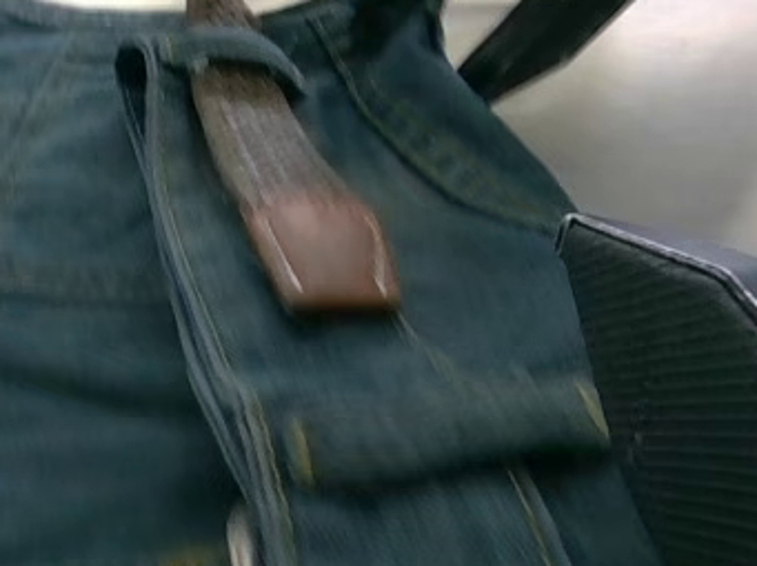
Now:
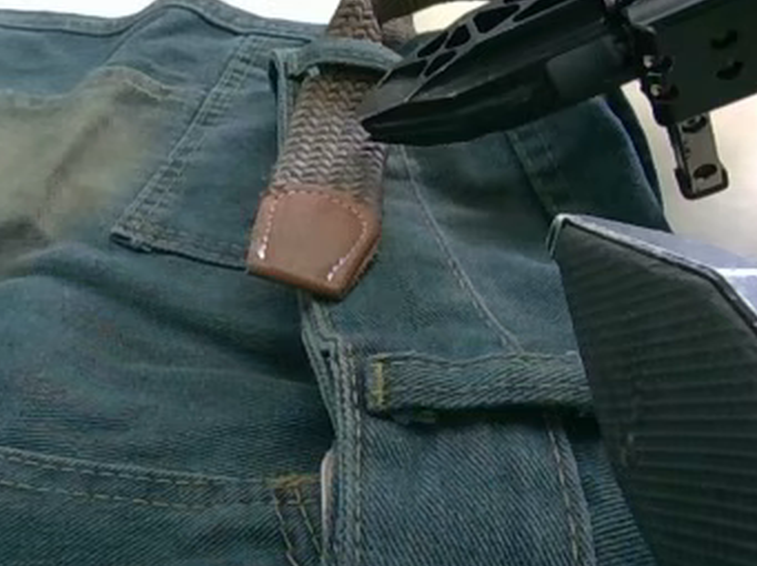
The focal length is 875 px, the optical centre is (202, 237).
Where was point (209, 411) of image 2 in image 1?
[79, 489]
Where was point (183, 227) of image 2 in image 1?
[19, 261]
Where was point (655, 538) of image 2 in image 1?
on the gripper
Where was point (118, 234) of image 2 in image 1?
out of view
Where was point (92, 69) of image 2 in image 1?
out of view
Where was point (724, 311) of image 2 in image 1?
on the gripper
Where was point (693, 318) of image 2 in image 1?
on the gripper
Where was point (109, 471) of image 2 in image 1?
out of view
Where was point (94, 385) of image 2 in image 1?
out of view
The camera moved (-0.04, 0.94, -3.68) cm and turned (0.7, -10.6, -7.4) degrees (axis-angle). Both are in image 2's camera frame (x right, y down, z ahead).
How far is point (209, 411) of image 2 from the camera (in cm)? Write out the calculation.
Same point in image 1: (79, 489)
Lens distortion: small
Corrected for the turn = (79, 489) rotated by (-0.7, 10.6, 7.4) degrees = (209, 490)
Shift in y = 490 − 411 = 79 px
Pixels from centre = 490 − 237 = 253 px
Depth = (focal length × move down − pixels from centre × move ahead) / shift = (875 × 0.94 − 253 × (-3.68)) / 79 = (822.5 − (-931.04)) / 79 = 1753.54 / 79 = 22.2 cm
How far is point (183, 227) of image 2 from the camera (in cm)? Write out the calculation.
Same point in image 1: (19, 261)
Lens distortion: small
Corrected for the turn = (19, 261) rotated by (-0.7, 10.6, 7.4) degrees = (181, 258)
Shift in y = 258 − 227 = 31 px
Pixels from centre = 258 − 237 = 21 px
Depth = (focal length × move down − pixels from centre × move ahead) / shift = (875 × 0.94 − 21 × (-3.68)) / 31 = (822.5 − (-77.28)) / 31 = 899.78 / 31 = 29.0 cm
